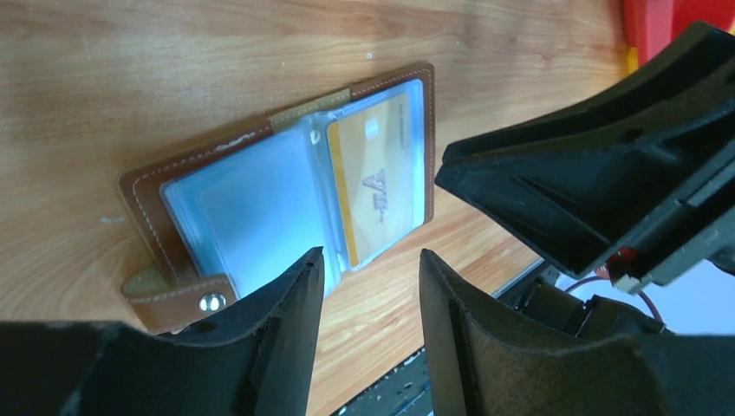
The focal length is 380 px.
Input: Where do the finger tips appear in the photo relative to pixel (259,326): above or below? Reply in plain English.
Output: In the photo, the finger tips are above pixel (259,326).
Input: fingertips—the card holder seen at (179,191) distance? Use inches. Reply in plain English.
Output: The card holder seen at (179,191) sits 2.9 inches from the gripper's fingertips.
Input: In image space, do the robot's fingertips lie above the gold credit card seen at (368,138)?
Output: No.
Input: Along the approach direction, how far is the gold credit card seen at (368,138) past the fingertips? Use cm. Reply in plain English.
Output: Counting only the direction the gripper points, the gold credit card seen at (368,138) is ahead of the jaw tips by 6.3 centimetres.
